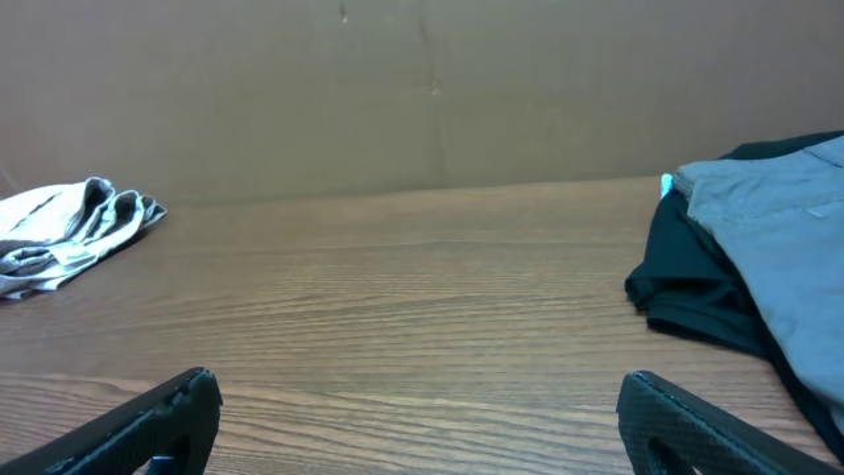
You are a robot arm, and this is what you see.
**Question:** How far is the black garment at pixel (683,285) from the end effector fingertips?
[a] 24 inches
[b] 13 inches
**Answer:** b

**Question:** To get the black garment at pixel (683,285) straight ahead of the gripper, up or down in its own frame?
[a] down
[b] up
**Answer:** a

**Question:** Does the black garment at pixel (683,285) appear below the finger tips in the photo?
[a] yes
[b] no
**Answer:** b

